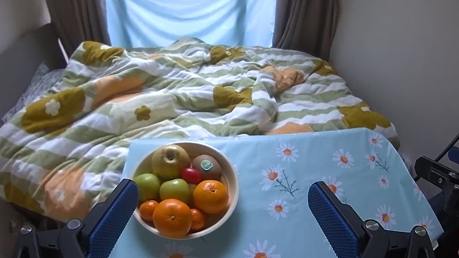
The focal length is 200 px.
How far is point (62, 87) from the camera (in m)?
0.77
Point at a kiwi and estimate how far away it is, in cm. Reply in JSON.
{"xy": [206, 165], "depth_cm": 35.6}
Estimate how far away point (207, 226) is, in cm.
30.3
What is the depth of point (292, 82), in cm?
98.5
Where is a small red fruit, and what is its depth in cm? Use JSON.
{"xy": [191, 175], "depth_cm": 33.6}
